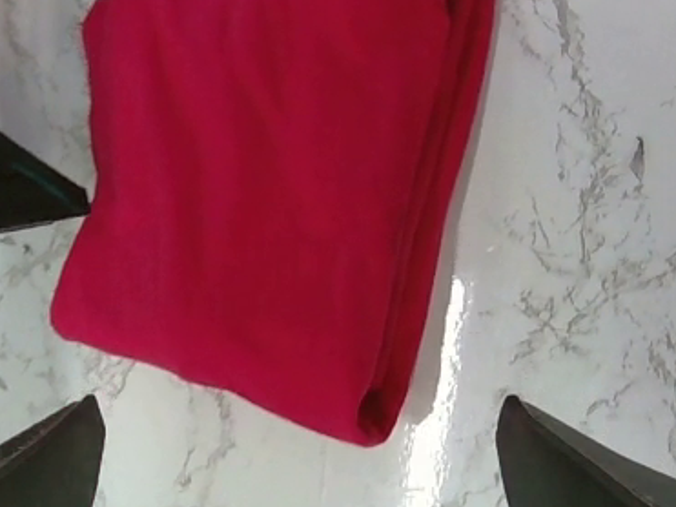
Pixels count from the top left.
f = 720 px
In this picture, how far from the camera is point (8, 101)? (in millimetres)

About 437 millimetres.

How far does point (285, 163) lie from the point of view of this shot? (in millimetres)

About 304 millimetres.

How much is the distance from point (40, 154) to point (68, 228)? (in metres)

About 0.050 metres.

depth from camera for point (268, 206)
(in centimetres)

About 30.7 centimetres.

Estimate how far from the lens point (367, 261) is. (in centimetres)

About 28.0 centimetres.

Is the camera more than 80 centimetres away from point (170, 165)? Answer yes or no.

No.

